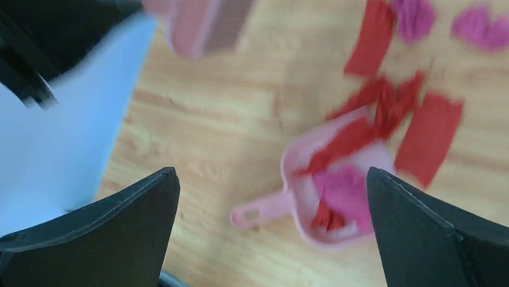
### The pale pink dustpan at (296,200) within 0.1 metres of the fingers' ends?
No.

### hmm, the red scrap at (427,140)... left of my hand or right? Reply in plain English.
Hmm, right.

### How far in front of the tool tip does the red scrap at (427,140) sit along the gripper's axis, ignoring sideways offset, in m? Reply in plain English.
About 0.151 metres, forward only.

